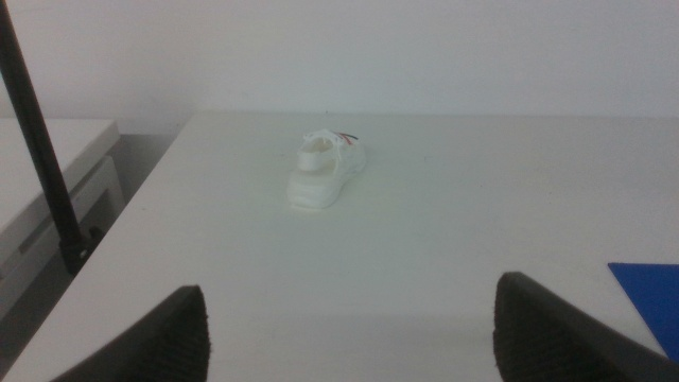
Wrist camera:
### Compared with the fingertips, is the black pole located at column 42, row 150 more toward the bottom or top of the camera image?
Top

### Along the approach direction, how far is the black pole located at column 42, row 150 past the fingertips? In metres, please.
0.318 m

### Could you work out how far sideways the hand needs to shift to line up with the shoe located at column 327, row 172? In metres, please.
Left by 0.015 m

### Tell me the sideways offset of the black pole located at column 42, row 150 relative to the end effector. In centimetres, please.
Left by 27.0 cm

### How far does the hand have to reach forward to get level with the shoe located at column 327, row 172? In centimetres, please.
34.7 cm

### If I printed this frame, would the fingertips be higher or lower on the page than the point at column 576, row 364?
Higher

